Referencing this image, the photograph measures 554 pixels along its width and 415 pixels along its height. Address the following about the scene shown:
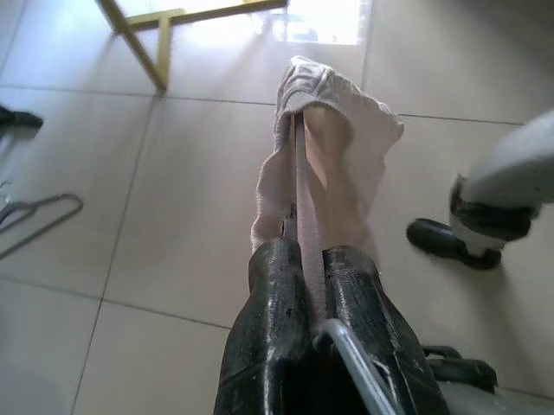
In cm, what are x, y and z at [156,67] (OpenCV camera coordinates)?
(-34.2, -38.6, 95.5)

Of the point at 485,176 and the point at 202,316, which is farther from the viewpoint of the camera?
the point at 202,316

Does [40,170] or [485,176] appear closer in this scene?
[485,176]

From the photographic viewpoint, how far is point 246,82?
925mm

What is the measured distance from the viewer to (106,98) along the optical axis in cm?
98.9

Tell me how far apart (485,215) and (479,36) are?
0.681m

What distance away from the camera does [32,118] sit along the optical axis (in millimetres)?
1001

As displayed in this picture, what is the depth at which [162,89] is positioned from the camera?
95.9 centimetres

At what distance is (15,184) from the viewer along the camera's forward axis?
3.243 feet

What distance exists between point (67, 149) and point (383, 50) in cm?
90.1

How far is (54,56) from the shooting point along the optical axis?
1060 mm

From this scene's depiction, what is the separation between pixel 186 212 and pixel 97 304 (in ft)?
1.056

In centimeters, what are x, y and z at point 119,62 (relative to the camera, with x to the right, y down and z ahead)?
(-46.6, -42.0, 100.6)

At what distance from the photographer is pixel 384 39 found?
911 mm

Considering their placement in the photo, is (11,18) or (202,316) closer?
(202,316)

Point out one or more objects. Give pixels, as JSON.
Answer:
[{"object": "hanger", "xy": [302, 187]}, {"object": "cream garment", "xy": [332, 143]}]

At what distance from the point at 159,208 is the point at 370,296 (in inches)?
35.12

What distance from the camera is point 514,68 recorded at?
0.864 meters
